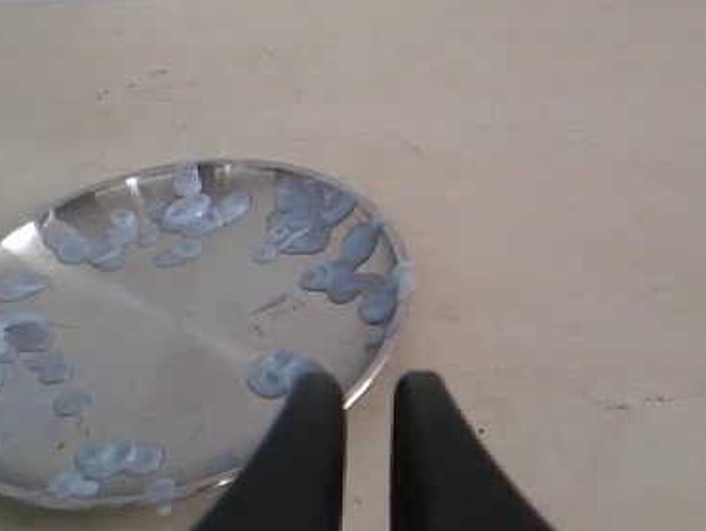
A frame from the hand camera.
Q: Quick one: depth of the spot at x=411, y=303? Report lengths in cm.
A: 40 centimeters
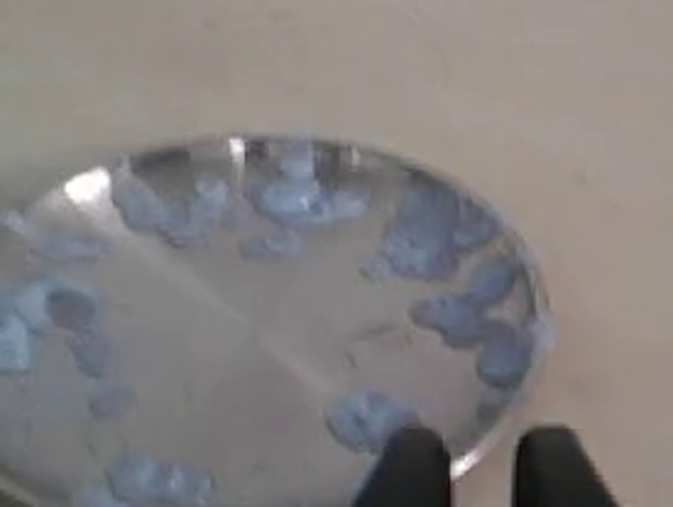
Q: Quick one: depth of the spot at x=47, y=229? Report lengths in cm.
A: 46 centimeters
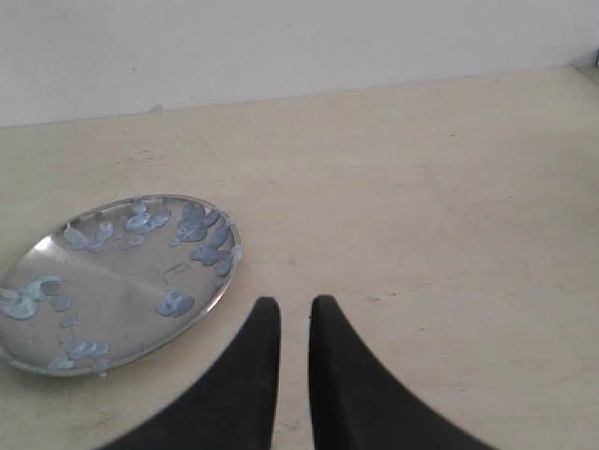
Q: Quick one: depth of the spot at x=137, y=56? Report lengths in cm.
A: 62 centimeters
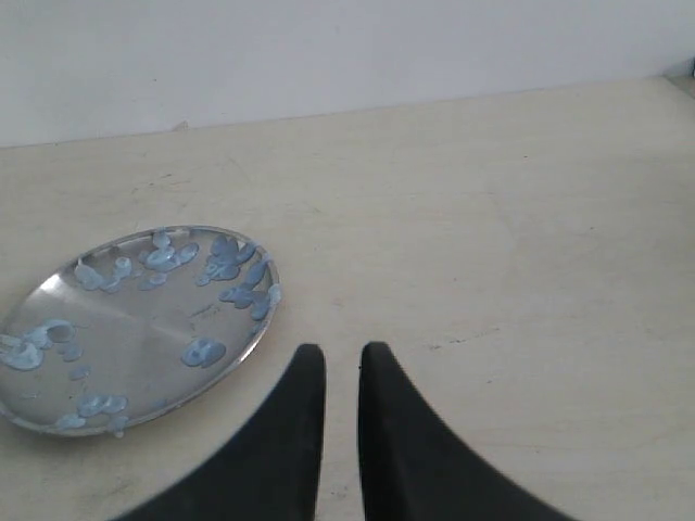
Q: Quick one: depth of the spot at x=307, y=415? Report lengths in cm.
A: 9 centimeters
